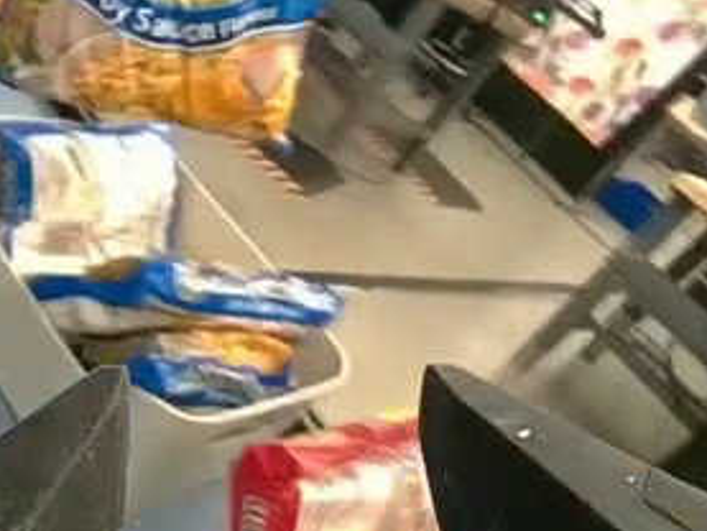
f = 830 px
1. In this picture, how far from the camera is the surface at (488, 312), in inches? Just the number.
126.5
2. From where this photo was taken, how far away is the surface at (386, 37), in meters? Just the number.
3.302
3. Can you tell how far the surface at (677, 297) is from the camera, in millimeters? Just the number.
2729
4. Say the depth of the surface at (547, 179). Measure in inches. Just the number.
213.7
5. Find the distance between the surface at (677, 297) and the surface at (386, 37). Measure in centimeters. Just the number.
142.7
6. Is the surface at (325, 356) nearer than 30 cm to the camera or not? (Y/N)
N.
